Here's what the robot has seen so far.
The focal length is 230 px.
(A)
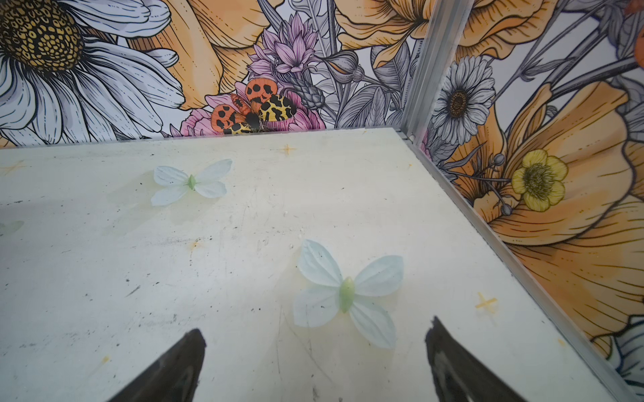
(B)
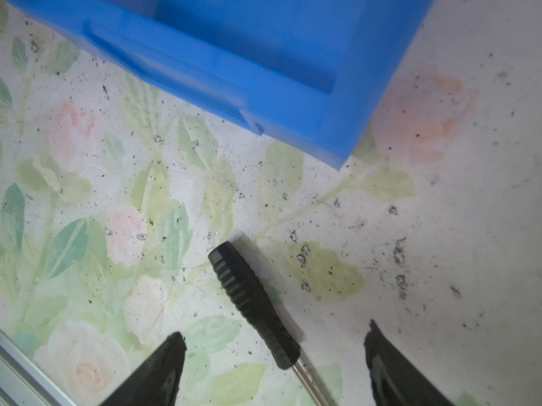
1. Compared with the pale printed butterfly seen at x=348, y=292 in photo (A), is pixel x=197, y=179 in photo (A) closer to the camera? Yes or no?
no
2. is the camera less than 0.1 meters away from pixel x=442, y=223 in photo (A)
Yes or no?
no
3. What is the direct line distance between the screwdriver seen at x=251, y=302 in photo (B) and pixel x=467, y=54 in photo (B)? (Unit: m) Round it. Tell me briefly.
Around 0.16 meters, point to point.
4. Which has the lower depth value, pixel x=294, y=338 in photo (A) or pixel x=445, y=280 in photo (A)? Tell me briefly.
That would be pixel x=294, y=338 in photo (A).
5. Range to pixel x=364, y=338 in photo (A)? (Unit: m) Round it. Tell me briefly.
That's 0.18 meters.
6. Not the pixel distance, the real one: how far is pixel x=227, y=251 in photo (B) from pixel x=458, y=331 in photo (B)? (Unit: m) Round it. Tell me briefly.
My estimate is 0.13 meters.
